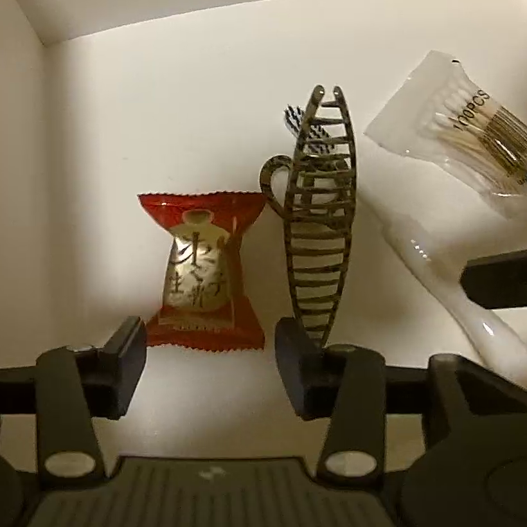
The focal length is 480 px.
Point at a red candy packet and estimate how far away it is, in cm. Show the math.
Pixel: (204, 313)
Opposite edges: (202, 195), (202, 349)
Size in the image = 349 - 195 = 154 px
Real size: about 6.3 cm
Distance from the camera = focal length * real size / size in the image = 480 * 6.3 / 154 = 19.6 cm
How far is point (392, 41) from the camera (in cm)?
24.1
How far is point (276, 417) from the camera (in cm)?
19.0
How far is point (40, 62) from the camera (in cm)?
23.5
